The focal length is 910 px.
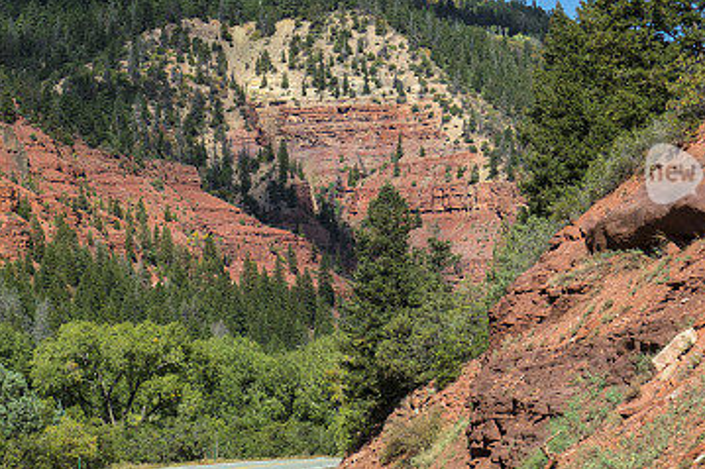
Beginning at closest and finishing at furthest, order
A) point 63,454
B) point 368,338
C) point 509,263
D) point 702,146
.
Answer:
point 702,146 → point 509,263 → point 368,338 → point 63,454

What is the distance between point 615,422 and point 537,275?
8.56m

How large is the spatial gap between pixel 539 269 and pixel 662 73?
39.4 feet

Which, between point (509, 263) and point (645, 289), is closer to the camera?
point (645, 289)

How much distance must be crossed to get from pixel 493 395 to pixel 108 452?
55411mm

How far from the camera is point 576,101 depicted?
129ft

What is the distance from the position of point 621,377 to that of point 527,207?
2821 centimetres

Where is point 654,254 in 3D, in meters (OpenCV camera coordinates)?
(6.51, 0.39, 20.28)

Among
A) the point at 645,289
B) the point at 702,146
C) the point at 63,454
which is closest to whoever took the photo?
the point at 645,289

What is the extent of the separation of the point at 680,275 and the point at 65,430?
4646 cm

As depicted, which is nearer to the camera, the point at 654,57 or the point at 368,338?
the point at 654,57

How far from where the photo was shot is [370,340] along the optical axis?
42940 mm

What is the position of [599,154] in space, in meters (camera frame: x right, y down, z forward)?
(8.66, -2.88, 32.63)

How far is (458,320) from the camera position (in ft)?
117

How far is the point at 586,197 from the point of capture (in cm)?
2718

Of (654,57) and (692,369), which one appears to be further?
(654,57)

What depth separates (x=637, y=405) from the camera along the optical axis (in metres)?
15.7

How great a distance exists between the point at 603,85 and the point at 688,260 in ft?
68.1

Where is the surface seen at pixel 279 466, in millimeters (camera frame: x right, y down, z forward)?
(-4849, 15086, 60721)

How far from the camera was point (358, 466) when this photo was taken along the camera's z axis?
131ft

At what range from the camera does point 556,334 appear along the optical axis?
2095 centimetres

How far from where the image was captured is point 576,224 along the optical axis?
25005 mm

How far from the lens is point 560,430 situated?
17.3 metres
